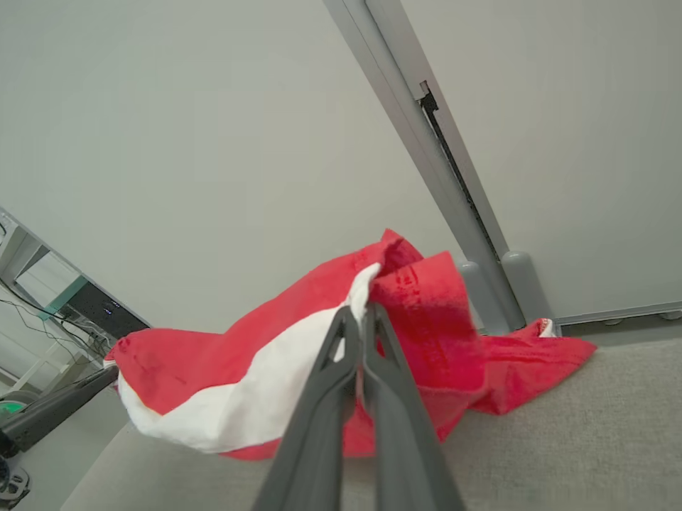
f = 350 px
Q: Next, the distance between the spot at pixel x=117, y=189 and the grey metal post located at x=447, y=185.
A. 636 millimetres
B. 369 millimetres
A: A.
Q: Nearer to camera: the spot at pixel x=117, y=189, or the grey metal post located at x=447, y=185?
A. the grey metal post located at x=447, y=185
B. the spot at pixel x=117, y=189
A: A.
Q: Looking from the camera, how much further away is the spot at pixel x=125, y=266 than the spot at pixel x=311, y=85?
A. 1707 millimetres
B. 836 millimetres
C. 410 millimetres
A: C.
Q: Where along the depth axis is the spot at pixel x=440, y=81, counting from the camera?
A. 734 millimetres
B. 1323 millimetres
C. 2385 millimetres
D. 407 millimetres
A: D.
Q: Along the viewing direction, how far away is the spot at pixel x=596, y=165?
A. 394 millimetres
B. 713 millimetres
A: A.
Q: distance camera the spot at pixel x=654, y=390
A. 173 millimetres
B. 474 millimetres
C. 104 millimetres
D. 286 millimetres
A: A.
Q: distance camera the spot at pixel x=38, y=196
A. 784 millimetres
B. 2966 millimetres
C. 1525 millimetres
D. 403 millimetres
A: A.
